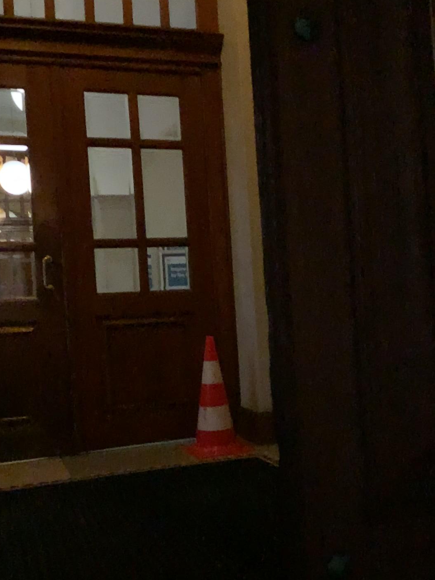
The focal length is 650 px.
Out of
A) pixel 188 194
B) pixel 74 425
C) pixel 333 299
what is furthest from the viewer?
pixel 188 194

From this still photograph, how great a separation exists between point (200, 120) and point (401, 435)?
375 cm

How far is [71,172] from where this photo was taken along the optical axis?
14.4ft

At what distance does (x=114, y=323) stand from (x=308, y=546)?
3344 mm

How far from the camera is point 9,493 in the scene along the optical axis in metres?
3.38

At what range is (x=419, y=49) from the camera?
1438mm

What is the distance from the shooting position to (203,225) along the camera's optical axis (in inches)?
185

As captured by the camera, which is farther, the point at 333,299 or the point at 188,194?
the point at 188,194

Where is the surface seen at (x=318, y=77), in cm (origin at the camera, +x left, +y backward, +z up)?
(-20, -135, 44)

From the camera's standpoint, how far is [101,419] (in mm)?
4400

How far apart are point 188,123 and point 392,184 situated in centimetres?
358

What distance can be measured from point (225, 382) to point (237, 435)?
0.39m

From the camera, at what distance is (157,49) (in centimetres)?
459

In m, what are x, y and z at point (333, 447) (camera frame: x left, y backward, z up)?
(-0.23, -1.33, -0.32)

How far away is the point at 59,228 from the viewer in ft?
14.4

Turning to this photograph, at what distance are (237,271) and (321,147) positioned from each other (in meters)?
3.27

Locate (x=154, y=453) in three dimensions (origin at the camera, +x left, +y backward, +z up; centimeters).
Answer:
(41, -423, -107)

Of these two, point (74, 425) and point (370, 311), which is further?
point (74, 425)

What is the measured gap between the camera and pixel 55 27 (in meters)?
4.37

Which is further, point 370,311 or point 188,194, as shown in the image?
point 188,194

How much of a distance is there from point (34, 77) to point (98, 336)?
70.6 inches

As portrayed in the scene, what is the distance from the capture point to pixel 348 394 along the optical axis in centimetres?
135

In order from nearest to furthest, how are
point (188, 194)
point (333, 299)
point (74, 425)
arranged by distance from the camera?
point (333, 299), point (74, 425), point (188, 194)
